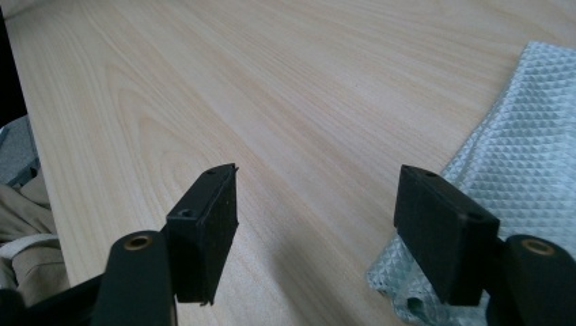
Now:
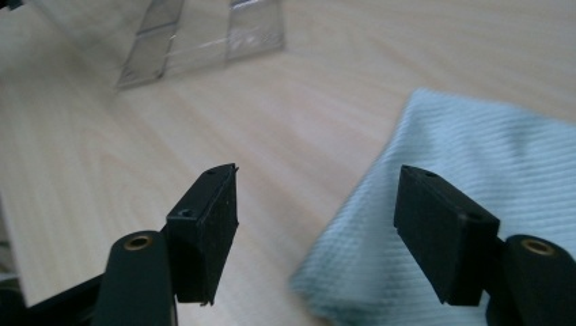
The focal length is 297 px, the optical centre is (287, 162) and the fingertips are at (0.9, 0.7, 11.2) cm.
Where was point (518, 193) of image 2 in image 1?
out of view
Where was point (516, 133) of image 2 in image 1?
out of view
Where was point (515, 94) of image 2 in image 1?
out of view
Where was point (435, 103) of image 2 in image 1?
[561, 62]
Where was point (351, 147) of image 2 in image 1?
[439, 117]
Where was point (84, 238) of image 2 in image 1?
[124, 206]
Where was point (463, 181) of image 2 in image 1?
out of view
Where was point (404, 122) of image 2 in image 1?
[514, 87]
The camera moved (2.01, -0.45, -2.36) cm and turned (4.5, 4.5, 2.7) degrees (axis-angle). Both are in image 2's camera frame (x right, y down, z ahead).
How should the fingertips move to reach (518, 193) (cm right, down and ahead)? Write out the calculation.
Match in image 1: out of view, so can't triangulate
Estimated depth ≈ 12.0 cm
Right of the camera = (x - centre x) × depth / focal length = (518 - 287) × 12.0 / 297 = 9.3 cm
Down from the camera = (y - centre y) × depth / focal length = (193 - 162) × 12.0 / 297 = 1.3 cm
From the fingertips = (right, down, depth) - fingertips = (9.3, 1.3, 12.0) - (0.9, 0.7, 11.2) = (8.4, 0.6, 0.8) cm
If I closed now, would that point be between the fingertips? no
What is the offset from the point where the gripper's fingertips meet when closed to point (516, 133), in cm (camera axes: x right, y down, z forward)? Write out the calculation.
Match in image 1: out of view, so can't triangulate
Estimated depth ≈ 12.9 cm
Right of the camera ≈ 10.1 cm
Down from the camera ≈ -1.3 cm
From the fingertips = (right, down, depth) - fingertips = (10.1, -1.3, 12.9) - (0.9, 0.7, 11.2) = (9.2, -2.0, 1.7) cm
If I closed now, would that point be between the fingertips? no
